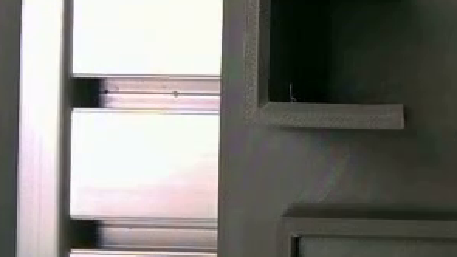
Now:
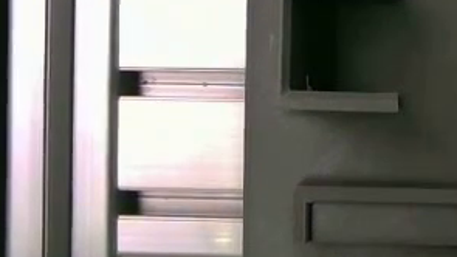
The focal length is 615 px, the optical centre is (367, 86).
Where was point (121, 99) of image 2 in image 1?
[75, 112]
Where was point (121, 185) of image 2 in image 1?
[74, 213]
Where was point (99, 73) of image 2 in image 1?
[50, 81]
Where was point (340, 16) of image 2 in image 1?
[333, 13]
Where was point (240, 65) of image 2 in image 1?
[216, 72]
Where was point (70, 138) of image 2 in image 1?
[15, 158]
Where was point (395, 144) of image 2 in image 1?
[399, 166]
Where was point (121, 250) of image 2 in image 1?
out of view
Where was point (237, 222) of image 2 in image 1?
out of view
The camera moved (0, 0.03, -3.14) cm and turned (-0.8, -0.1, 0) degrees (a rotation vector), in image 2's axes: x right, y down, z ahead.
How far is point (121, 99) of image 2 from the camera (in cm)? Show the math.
In image 1: (75, 112)
Lens distortion: small
With the camera's turn undone = (75, 112) rotated by (0.8, 0.1, 0) degrees = (76, 103)
Shift in x = 76 − 121 = -45 px
Pixels from centre = 76 − 367 = -291 px
Depth = (focal length × move right − pixels from centre × move ahead) / shift = (615 × 0 − (-291) × (-3.14)) / (-45) = (0 − 913.74) / (-45) = -913.74 / (-45) = 20.3 cm
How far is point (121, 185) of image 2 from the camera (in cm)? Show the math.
In image 1: (74, 213)
Lens distortion: small
With the camera's turn undone = (74, 213) rotated by (0.8, 0.1, 0) degrees = (76, 204)
Shift in x = 76 − 121 = -45 px
Pixels from centre = 76 − 367 = -291 px
Depth = (focal length × move right − pixels from centre × move ahead) / shift = (615 × 0 − (-291) × (-3.14)) / (-45) = (0 − 913.74) / (-45) = -913.74 / (-45) = 20.3 cm
